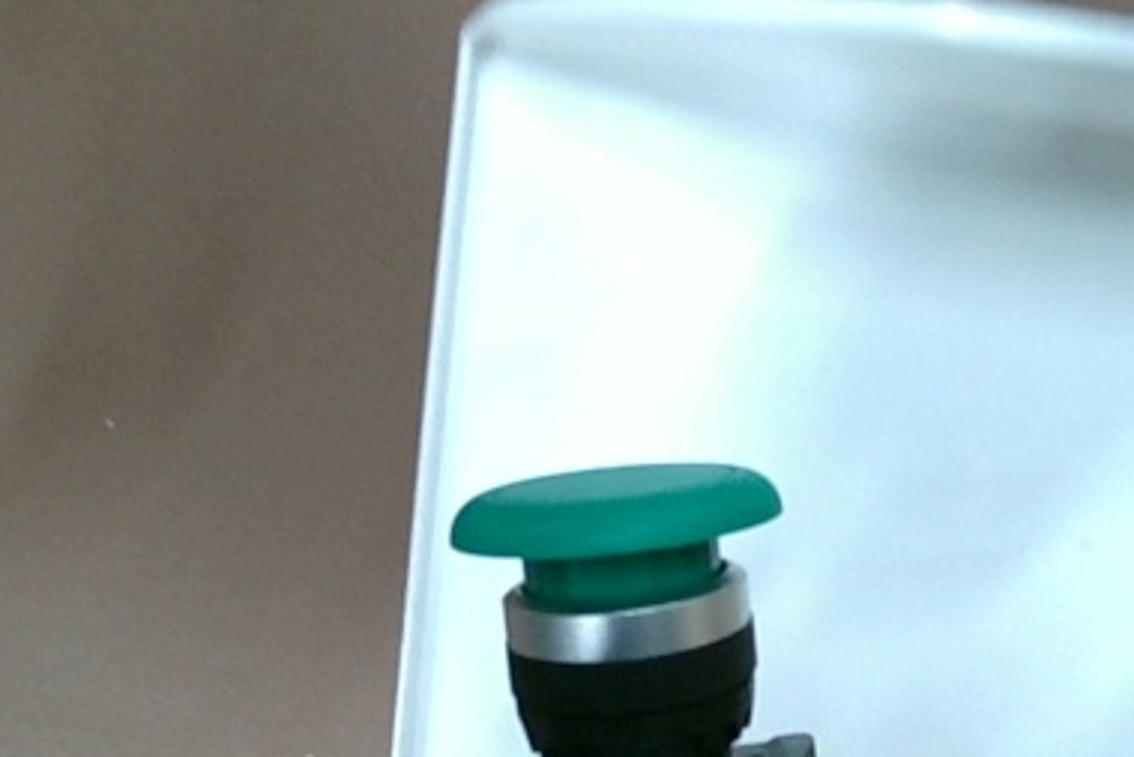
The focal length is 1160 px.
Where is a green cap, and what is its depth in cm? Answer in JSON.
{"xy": [623, 537], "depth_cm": 12.2}
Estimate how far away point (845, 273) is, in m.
0.271
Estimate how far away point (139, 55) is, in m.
0.300
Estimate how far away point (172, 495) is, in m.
0.321
